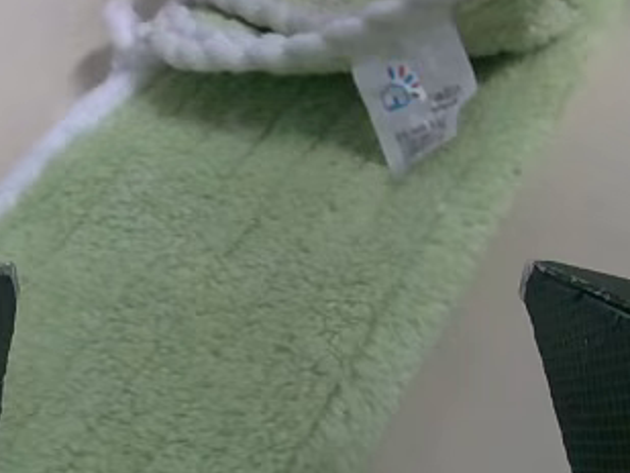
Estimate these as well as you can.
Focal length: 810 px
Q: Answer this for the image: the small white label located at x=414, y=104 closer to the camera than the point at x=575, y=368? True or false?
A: false
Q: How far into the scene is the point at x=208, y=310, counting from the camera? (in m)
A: 0.158 m
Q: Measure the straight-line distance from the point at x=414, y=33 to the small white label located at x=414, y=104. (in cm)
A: 1.6 cm
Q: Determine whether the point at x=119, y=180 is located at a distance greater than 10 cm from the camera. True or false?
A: true
